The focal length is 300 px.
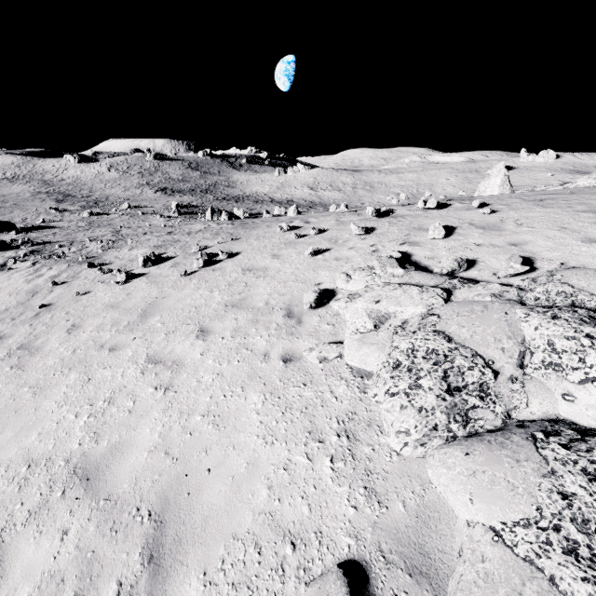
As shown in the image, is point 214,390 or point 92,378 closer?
point 214,390

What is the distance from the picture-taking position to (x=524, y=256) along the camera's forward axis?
21.0 feet

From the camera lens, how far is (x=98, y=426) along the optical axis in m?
4.78

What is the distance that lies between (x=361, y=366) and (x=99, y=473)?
392 centimetres

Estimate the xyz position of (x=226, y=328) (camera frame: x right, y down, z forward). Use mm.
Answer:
(-1546, 657, 6469)

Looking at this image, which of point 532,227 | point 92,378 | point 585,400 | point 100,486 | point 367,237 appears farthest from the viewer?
point 367,237

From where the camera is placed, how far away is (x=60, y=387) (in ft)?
19.1

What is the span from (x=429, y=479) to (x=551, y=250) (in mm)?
5917

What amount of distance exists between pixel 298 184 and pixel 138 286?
233 feet

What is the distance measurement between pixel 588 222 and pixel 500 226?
1.74 metres

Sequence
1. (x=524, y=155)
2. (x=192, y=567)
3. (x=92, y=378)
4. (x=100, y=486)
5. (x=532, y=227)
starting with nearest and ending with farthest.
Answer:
1. (x=192, y=567)
2. (x=100, y=486)
3. (x=92, y=378)
4. (x=532, y=227)
5. (x=524, y=155)

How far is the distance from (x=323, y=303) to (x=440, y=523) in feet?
14.1

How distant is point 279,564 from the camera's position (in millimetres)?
2820

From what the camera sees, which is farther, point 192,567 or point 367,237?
point 367,237

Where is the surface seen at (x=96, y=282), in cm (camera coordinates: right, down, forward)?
(-757, -58, 1119)

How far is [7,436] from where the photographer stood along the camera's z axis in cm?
496

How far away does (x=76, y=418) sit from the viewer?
5031mm

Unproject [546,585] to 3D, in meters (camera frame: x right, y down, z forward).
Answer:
(1.81, 2.09, 2.17)

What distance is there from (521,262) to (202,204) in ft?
174

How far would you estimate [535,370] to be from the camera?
371 cm

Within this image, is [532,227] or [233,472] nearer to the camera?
[233,472]

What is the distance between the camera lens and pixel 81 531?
3475 millimetres

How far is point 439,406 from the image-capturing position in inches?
135
